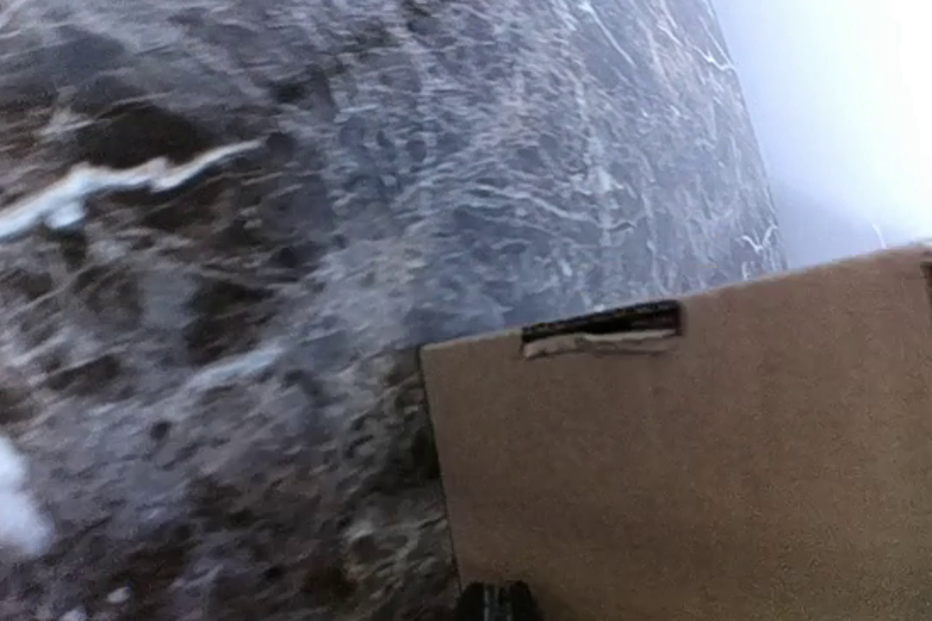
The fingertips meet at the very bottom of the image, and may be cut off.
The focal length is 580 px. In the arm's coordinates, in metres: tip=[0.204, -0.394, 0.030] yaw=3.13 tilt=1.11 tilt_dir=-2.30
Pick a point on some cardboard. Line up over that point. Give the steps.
Cardboard: at (730, 482)
Where the gripper would land: (505, 606)
Offset right in the picture ~ -0.012 m (measured parallel to the ground, though from here the point appears right of the landing spot)
Offset up in the picture ~ 0.021 m
Picture right, in the arm's axes = (cos(yaw), sin(yaw)) = (cos(3.13), sin(3.13)) = (-1.000, 0.012)
Picture up, in the arm's axes = (-sin(yaw), cos(yaw)) = (-0.012, -1.000)
Move = offset right * picture right + offset up * picture up = -0.012 * (-1.000, 0.012) + 0.021 * (-0.012, -1.000) = (0.012, -0.021) m
New position = tip + move = (0.204, -0.394) + (0.012, -0.021) = (0.216, -0.415) m
Length of the move = sqrt(0.012**2 + (-0.021)**2) = 0.024 m
Lined up before moving (within 0.02 m)? 0.024 >= 0.02, so no
